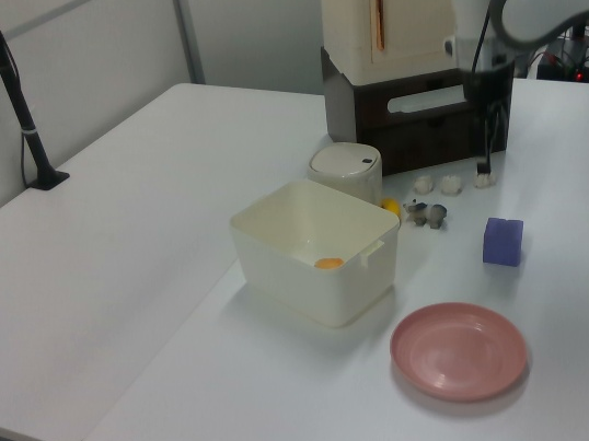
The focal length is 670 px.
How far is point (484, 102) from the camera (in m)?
1.026
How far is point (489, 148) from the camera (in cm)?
105.2
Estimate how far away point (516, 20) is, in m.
0.846
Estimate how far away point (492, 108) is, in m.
1.042
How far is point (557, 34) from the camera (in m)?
0.852
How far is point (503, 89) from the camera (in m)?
1.016
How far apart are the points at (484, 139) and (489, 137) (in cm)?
3.2
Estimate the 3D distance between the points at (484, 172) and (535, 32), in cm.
27.3
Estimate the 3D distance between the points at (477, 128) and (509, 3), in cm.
21.8
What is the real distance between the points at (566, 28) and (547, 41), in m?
0.027
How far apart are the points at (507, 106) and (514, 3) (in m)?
0.293
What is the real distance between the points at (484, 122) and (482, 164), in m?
0.079
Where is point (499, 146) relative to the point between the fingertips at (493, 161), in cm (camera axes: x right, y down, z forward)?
1.7, -3.0, 2.8
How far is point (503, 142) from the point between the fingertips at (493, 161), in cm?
4.6
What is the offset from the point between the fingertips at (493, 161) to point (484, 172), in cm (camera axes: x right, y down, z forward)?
-2.4, 2.4, -4.5
